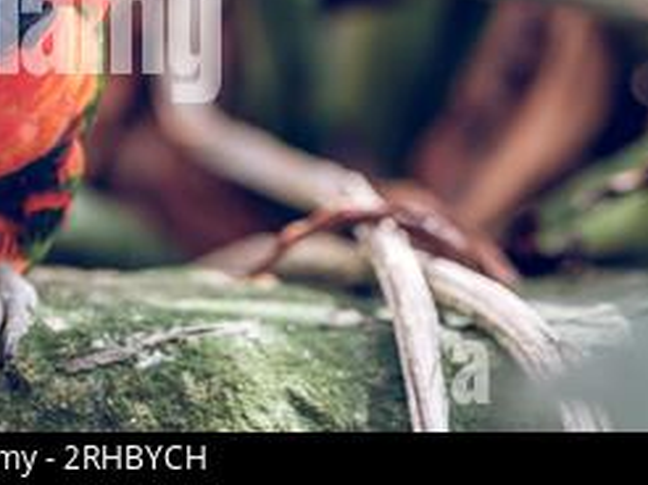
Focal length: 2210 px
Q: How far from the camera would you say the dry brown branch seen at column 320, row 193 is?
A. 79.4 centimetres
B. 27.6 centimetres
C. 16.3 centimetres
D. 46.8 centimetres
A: A
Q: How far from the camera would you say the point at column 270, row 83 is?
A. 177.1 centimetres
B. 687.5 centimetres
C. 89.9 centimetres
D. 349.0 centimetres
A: C
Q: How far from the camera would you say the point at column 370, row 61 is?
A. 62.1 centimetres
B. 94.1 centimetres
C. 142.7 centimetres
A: B
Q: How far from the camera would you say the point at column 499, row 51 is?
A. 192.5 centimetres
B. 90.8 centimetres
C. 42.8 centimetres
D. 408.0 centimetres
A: B
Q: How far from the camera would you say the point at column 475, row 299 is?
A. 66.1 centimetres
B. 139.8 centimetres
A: A
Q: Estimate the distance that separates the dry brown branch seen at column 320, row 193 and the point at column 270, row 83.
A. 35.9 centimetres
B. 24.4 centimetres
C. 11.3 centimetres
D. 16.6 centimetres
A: C
